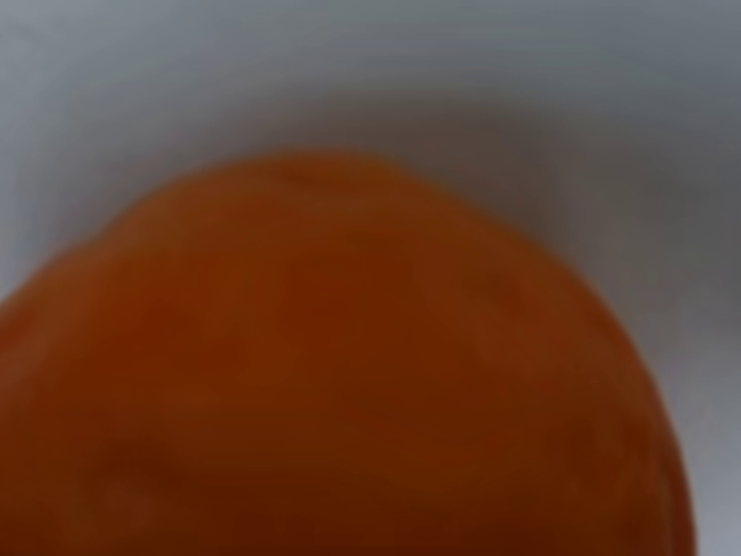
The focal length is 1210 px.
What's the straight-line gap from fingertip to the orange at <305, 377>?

about 2.7 cm

